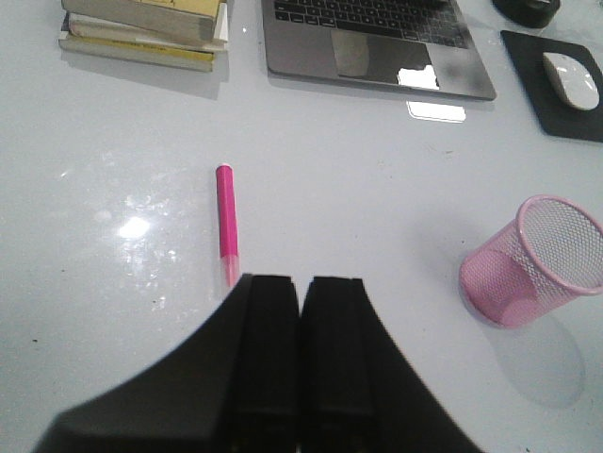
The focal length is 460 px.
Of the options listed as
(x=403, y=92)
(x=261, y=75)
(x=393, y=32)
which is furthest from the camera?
(x=393, y=32)

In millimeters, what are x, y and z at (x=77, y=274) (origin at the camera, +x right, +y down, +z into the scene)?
(-174, 53, 361)

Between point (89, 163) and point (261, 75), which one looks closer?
point (89, 163)

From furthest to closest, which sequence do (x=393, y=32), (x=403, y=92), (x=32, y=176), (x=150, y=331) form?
(x=393, y=32), (x=403, y=92), (x=32, y=176), (x=150, y=331)

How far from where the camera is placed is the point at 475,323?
1.402ft

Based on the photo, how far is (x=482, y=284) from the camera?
0.417 m

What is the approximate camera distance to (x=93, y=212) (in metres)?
0.391

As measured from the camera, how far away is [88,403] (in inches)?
2.67

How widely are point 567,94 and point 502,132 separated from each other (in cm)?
12.9

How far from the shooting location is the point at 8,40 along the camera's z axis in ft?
1.527

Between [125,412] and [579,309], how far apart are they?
1.668 feet

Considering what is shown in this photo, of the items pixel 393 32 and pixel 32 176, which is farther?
pixel 393 32

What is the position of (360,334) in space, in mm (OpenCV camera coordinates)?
(11, 25, 91)

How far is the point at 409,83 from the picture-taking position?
22.55 inches

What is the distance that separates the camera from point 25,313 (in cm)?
33.7

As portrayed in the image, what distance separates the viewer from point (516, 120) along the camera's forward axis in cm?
60.5

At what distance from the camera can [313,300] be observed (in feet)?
0.339

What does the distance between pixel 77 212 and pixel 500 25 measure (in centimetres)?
66.1

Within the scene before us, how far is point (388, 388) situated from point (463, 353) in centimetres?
36.8

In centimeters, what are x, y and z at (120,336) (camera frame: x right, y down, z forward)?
(-13.5, 9.7, 34.4)

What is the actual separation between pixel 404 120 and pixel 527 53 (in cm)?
28.3

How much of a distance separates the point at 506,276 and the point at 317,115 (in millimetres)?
257

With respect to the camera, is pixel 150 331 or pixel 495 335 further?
pixel 495 335
